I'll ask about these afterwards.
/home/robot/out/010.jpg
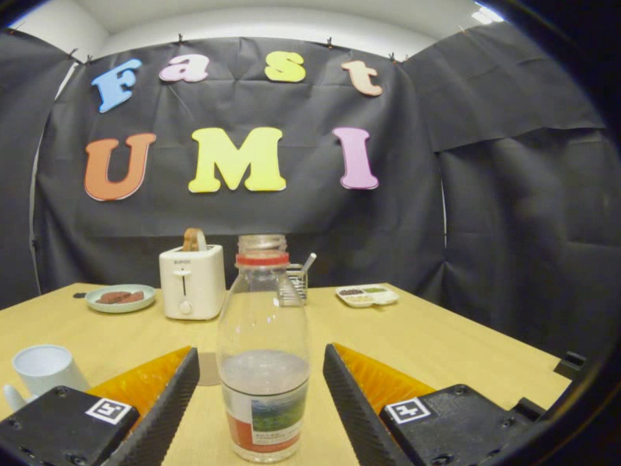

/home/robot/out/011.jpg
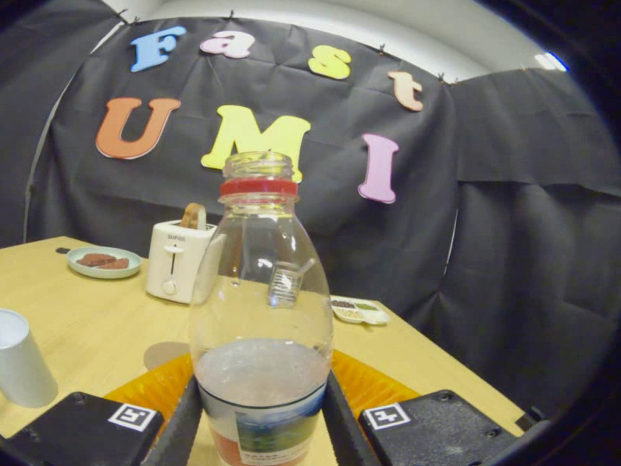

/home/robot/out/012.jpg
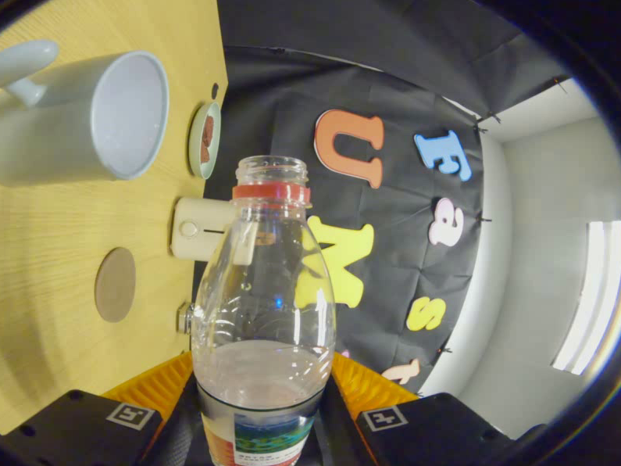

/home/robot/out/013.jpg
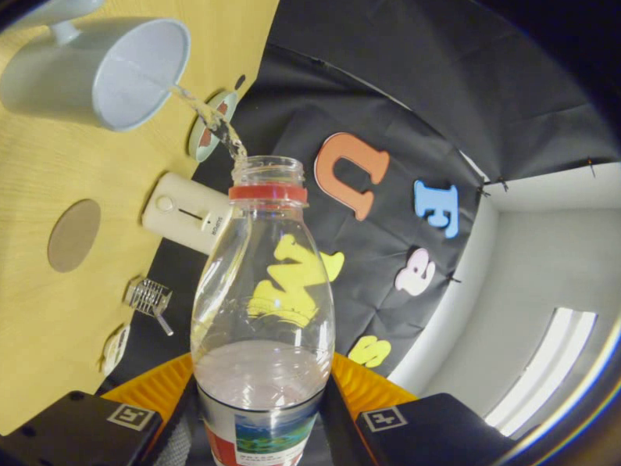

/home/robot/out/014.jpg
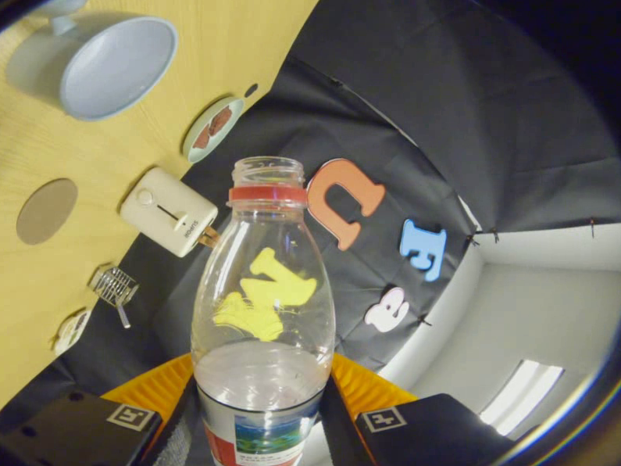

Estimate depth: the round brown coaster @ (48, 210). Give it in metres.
0.174 m

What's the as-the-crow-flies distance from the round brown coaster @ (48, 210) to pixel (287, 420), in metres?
0.329 m

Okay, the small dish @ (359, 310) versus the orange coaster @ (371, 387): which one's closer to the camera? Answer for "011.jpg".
the orange coaster

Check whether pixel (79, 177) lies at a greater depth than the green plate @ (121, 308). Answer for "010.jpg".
yes

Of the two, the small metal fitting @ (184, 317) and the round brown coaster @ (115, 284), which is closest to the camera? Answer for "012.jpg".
the round brown coaster

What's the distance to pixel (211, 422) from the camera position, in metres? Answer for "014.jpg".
0.080 m

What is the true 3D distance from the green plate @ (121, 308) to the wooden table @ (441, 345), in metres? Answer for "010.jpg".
0.656 m

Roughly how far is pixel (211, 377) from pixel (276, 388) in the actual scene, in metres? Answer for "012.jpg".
0.027 m

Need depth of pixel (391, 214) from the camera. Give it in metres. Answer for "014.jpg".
1.084 m

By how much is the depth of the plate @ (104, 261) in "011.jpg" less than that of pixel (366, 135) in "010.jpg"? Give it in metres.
0.518 m

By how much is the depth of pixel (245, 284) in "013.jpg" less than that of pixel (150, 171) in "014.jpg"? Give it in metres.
0.306 m

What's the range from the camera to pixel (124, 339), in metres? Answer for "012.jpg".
0.235 m

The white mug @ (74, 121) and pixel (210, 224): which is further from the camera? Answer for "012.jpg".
pixel (210, 224)

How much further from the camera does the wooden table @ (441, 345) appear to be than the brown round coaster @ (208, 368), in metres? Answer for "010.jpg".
0.085 m

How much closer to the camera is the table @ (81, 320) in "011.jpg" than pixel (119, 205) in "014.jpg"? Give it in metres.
0.155 m

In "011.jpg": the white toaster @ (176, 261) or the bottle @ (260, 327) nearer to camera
the bottle

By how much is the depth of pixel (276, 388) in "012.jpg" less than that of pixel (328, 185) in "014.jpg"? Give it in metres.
0.849 m

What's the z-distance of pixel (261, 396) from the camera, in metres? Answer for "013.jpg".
0.076 m

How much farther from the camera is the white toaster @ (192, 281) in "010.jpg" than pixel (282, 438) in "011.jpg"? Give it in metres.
0.384 m

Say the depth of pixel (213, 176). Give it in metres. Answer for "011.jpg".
0.777 m

